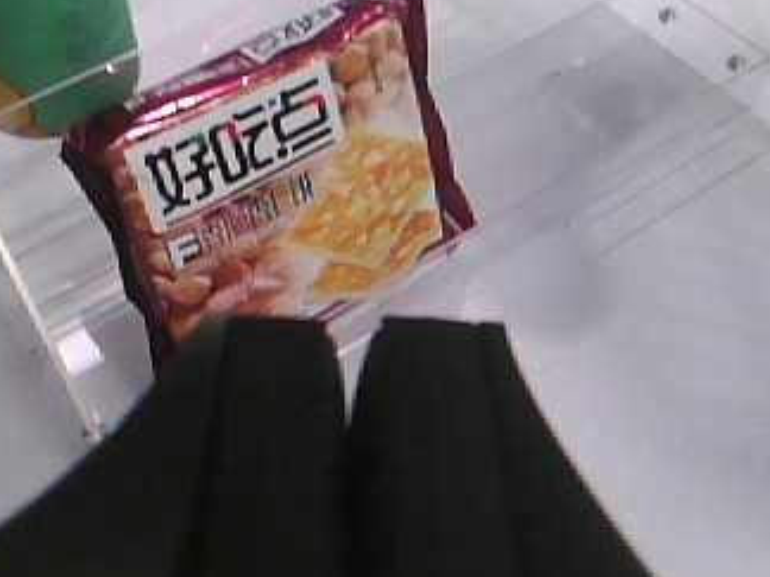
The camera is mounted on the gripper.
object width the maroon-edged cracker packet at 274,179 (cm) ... 13.6
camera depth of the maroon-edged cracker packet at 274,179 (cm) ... 41.7
